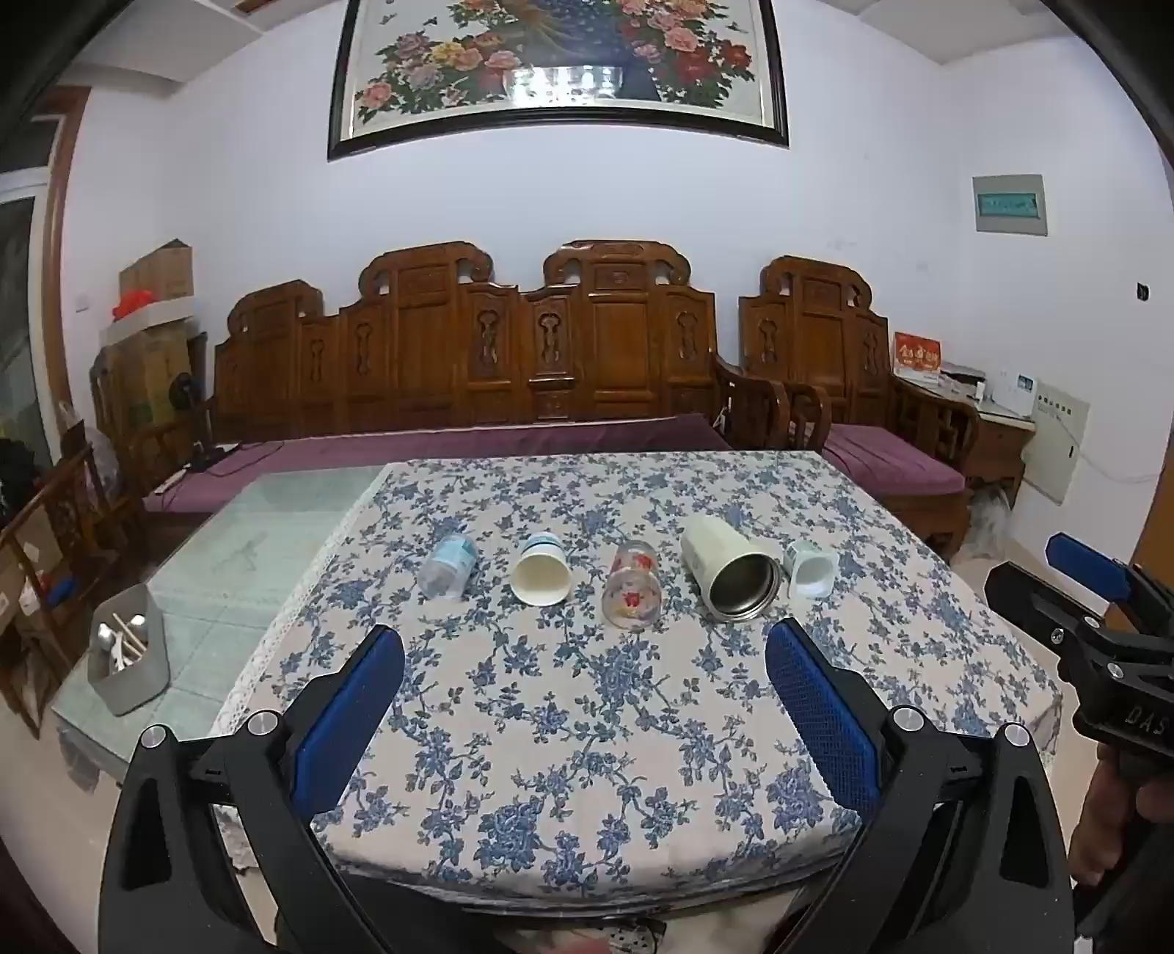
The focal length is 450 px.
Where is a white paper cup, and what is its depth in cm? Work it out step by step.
Location: (540, 581)
Edge pixels: (513, 569), (569, 569)
Size in the image = 569 - 513 = 56 px
True size ≈ 6.4 cm
Distance = focal length × true size / size in the image = 450 × 6.4 / 56 = 51.4 cm
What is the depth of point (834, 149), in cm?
123.7
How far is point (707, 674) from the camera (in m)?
0.420
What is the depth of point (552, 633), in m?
0.482
